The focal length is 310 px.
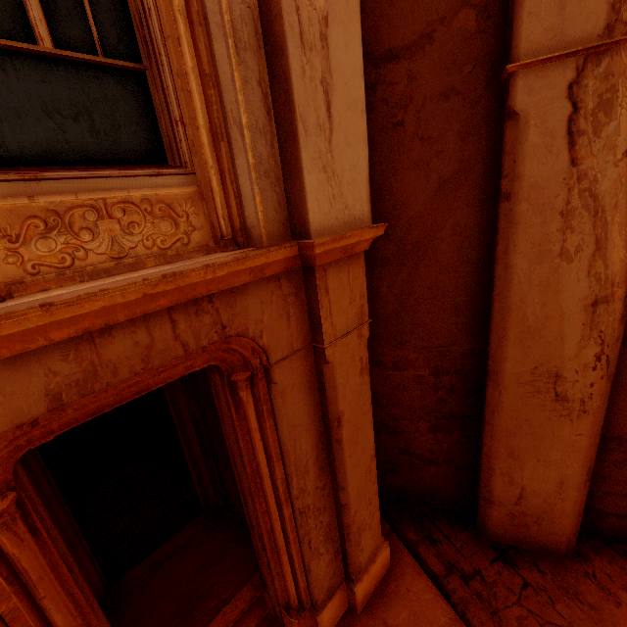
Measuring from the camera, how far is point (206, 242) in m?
2.25

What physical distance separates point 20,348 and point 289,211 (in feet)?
5.82

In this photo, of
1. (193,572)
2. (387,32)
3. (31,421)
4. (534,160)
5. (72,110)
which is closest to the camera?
(31,421)

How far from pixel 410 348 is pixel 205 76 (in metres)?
3.63

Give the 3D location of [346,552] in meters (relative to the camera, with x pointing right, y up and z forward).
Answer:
(0.39, -2.80, 3.69)

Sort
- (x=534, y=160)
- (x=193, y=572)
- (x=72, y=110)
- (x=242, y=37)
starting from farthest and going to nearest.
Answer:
(x=193, y=572) > (x=534, y=160) > (x=242, y=37) > (x=72, y=110)

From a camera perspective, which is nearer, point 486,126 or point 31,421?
point 31,421

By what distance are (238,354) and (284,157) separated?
152cm

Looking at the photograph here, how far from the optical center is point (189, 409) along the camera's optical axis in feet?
15.4

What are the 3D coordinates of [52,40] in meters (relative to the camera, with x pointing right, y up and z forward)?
(-1.38, 1.44, 1.66)

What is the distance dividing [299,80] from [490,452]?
457cm

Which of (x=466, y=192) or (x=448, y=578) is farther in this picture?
(x=448, y=578)

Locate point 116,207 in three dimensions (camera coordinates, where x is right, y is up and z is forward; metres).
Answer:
(-1.15, 0.62, 1.83)

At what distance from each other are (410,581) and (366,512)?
1.42m

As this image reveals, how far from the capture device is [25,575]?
1.71 metres

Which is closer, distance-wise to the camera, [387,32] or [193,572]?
[387,32]

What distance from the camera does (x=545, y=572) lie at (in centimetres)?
410

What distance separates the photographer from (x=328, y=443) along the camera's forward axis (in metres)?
3.20

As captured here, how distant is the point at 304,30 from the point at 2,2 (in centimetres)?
157

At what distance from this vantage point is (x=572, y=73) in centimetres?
257

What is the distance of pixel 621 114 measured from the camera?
255 centimetres

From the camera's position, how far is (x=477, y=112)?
314cm

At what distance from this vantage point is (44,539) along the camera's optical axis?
6.13ft
